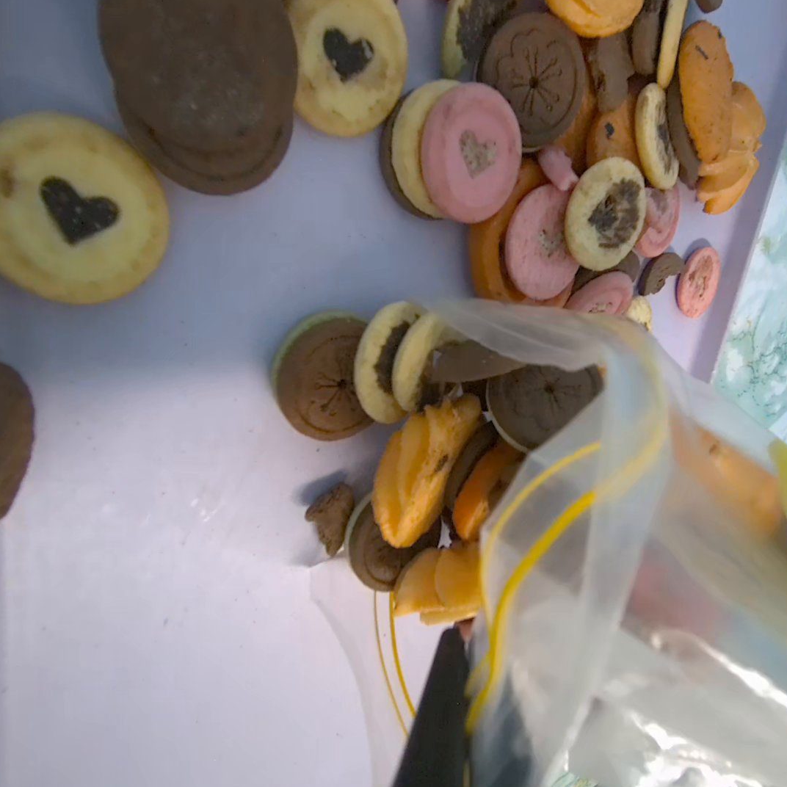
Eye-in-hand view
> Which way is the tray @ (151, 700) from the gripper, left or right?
Left
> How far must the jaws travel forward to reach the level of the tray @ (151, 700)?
About 2.0 cm
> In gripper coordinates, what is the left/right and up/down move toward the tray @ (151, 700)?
8.3 cm to the left, 4.6 cm down
